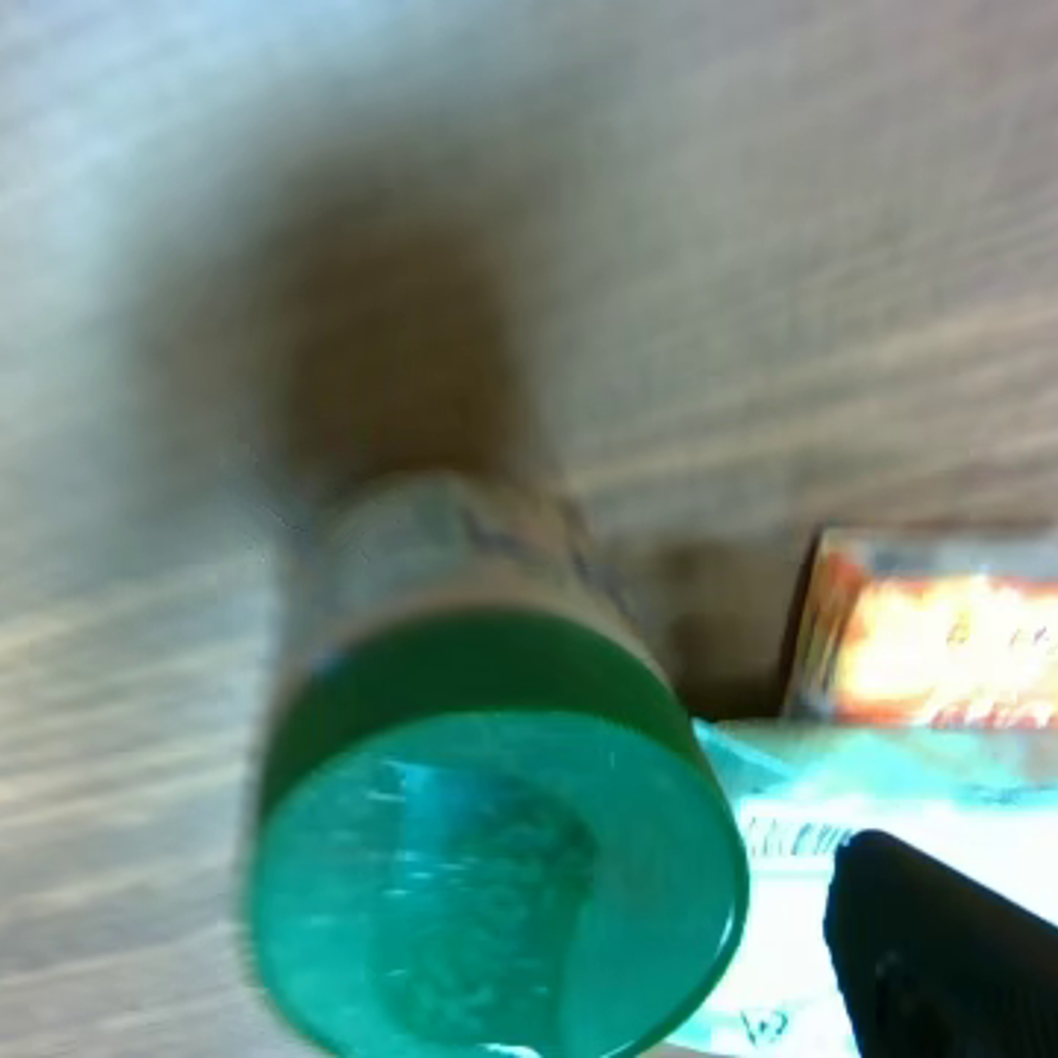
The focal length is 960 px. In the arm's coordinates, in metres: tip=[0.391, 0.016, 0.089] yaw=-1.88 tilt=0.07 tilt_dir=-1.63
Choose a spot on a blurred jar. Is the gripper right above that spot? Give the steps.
Blurred jar: pixel (477, 839)
Where the gripper would land: (390, 819)
Gap right in the picture: about 0.009 m
Gap up in the picture: about -0.002 m
Picture right, in the arm's axes = (cos(yaw), sin(yaw)) = (cos(-1.88), sin(-1.88)) = (-0.304, -0.953)
Picture up, in the arm's axes = (-sin(yaw), cos(yaw)) = (0.953, -0.304)
Move = gap right * picture right + gap up * picture up = 0.009 * (-0.304, -0.953) + (-0.002) * (0.953, -0.304) = (-0.005, -0.008) m
Goal = tip + move = (0.391, 0.016) + (-0.005, -0.008) = (0.386, 0.008) m
Distance to move = sqrt((-0.005)^2 + (-0.008)^2) = 0.009 m
Lined up (within 0.02 m)? 0.009 < 0.02, so yes
